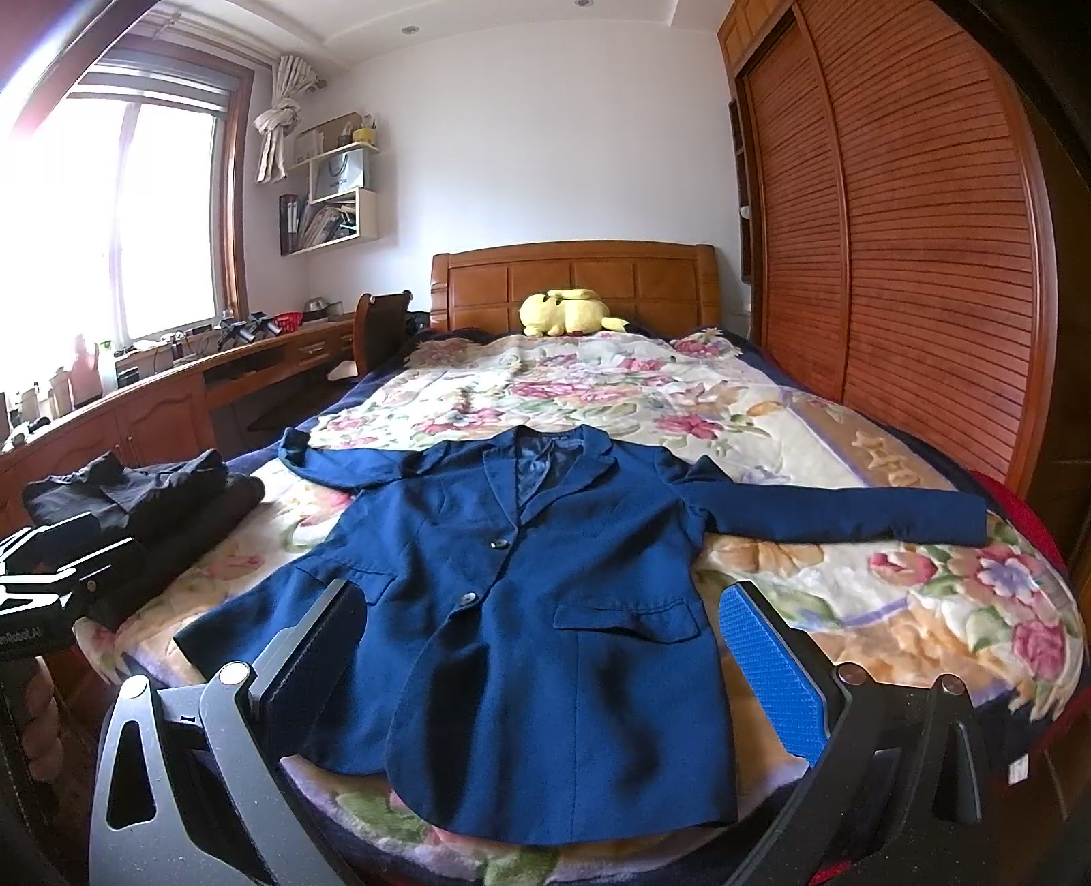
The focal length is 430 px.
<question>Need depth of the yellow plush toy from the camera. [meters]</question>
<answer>1.69 m</answer>
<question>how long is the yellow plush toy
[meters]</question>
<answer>0.37 m</answer>
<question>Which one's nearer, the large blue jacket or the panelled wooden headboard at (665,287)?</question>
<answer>the large blue jacket</answer>
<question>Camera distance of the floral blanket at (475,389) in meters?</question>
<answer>1.27 m</answer>
